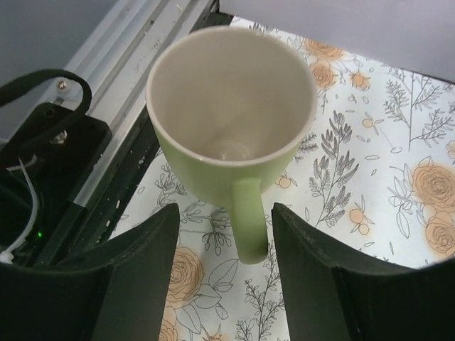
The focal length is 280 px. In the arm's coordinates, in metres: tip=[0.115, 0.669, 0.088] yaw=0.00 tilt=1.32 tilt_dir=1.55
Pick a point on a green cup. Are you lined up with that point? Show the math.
Green cup: pixel (231, 95)
Going straight down, the gripper lands at: (225, 209)
Offset right in the image ≈ 0.003 m
Offset up in the image ≈ 0.072 m
Image right, in the arm's axes = (cos(yaw), sin(yaw)) = (cos(0.00), sin(0.00)) = (1.000, 0.000)
Image up, in the arm's axes = (-sin(yaw), cos(yaw)) = (0.000, 1.000)
Move = offset right × image right + offset up × image up = 0.003 × (1.000, 0.000) + 0.072 × (0.000, 1.000) = (0.003, 0.072) m
New position = tip + move = (0.115, 0.669) + (0.003, 0.072) = (0.118, 0.741) m
Length of the move = √(0.003² + 0.072²) = 0.072 m
Lined up (within 0.02 m)? 0.072 ≥ 0.02, so no
